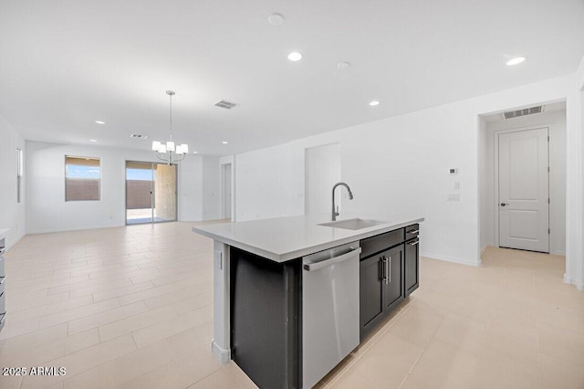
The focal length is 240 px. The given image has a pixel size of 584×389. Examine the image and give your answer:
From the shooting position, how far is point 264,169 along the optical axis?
7.86 m

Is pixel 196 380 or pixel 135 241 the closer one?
pixel 196 380

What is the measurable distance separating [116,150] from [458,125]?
946 centimetres

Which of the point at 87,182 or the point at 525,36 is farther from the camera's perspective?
the point at 87,182

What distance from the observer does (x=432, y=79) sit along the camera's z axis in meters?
3.10

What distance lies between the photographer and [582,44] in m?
2.36

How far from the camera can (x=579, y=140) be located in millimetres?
2789

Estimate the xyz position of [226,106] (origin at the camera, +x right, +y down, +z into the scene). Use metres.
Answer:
(-1.10, -1.48, 4.05)

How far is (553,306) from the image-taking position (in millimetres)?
2391

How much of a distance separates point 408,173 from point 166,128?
5.16m

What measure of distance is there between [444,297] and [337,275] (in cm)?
189

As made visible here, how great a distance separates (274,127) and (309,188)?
199cm

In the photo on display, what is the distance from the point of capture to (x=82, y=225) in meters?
7.50

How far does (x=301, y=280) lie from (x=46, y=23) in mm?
2928

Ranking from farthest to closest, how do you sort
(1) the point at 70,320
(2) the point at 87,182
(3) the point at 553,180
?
(2) the point at 87,182 > (3) the point at 553,180 > (1) the point at 70,320

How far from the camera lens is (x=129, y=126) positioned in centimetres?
525

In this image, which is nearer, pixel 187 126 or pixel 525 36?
pixel 525 36

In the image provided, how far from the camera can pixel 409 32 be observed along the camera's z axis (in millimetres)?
2162

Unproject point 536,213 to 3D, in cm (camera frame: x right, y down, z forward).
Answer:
(454, 35, 448)

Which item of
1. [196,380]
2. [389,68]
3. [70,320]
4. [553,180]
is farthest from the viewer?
[553,180]

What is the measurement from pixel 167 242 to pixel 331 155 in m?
4.70

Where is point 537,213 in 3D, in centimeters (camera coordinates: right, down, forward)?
(455, 35, 447)

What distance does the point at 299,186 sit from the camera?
21.9 ft
